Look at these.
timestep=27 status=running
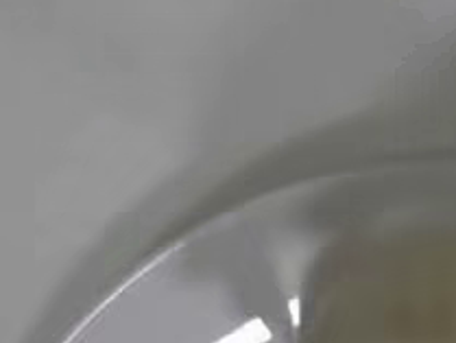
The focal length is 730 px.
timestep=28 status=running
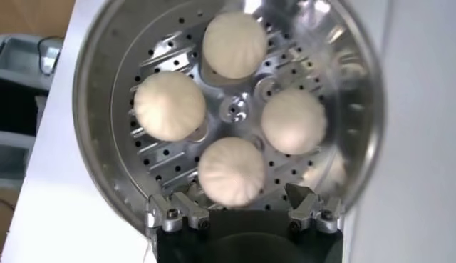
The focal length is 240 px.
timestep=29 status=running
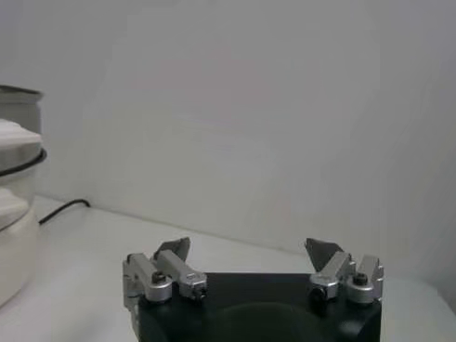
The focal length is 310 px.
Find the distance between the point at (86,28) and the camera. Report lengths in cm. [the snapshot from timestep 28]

41.8 centimetres

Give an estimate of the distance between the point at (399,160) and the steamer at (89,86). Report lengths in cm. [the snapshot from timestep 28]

56.3 centimetres

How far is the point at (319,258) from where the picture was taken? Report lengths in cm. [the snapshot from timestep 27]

23.6 centimetres

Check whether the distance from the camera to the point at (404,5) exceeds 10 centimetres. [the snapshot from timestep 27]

Yep

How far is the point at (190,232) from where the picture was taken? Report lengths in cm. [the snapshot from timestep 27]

23.9 centimetres

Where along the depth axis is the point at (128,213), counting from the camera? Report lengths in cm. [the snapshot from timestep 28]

20.5 centimetres

